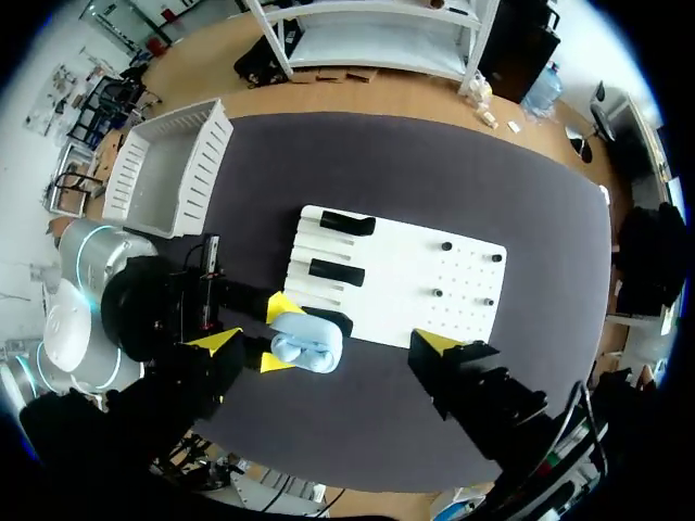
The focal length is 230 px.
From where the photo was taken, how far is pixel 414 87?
3.508ft

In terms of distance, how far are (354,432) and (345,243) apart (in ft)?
0.963

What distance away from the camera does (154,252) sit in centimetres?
20.5

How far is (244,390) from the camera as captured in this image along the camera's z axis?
0.312 metres

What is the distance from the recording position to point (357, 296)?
11.39 inches

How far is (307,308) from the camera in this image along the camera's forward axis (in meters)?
0.277

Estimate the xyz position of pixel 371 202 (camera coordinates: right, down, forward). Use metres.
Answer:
(0.051, -0.069, 0.305)

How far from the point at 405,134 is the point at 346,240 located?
0.190 meters

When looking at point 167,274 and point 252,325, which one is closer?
point 167,274

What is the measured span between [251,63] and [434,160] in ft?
5.354

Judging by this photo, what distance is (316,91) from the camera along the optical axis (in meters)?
1.175

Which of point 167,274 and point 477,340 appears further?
point 477,340

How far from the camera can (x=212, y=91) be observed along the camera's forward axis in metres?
1.370

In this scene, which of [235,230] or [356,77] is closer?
[235,230]

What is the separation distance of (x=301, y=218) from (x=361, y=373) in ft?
0.757

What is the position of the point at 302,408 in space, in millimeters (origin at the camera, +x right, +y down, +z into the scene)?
(-49, 240, 294)

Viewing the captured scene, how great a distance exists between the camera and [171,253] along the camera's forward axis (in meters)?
0.358
